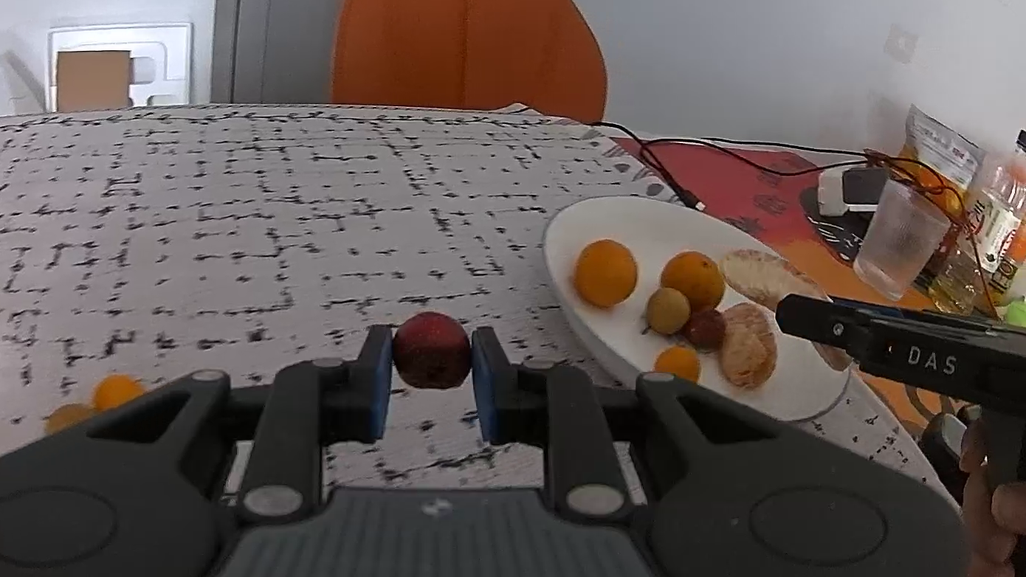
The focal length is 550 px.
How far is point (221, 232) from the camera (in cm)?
30.9
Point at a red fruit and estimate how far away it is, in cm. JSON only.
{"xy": [430, 347], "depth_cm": 14.5}
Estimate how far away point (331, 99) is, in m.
0.686
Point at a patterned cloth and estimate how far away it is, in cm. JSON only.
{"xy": [32, 257], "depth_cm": 25.1}
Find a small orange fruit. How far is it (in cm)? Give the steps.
Pixel: (607, 268)
Edge pixels: (590, 304), (620, 244)
Size in the image = sqrt((620 - 590)^2 + (304 - 244)^2) = 67 px
Physical size ≈ 3.9 cm
Depth = focal length * physical size / size in the image = 550 * 3.9 / 67 = 32.0 cm
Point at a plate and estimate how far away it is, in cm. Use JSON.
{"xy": [803, 387], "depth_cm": 25.1}
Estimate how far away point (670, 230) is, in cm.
36.9
